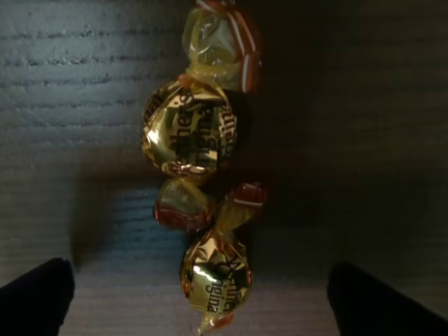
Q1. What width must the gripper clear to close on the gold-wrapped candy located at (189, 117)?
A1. 2.2 centimeters

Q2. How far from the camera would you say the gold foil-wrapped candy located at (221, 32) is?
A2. 6.6 centimeters

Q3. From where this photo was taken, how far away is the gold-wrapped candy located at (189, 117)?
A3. 7.1 centimeters

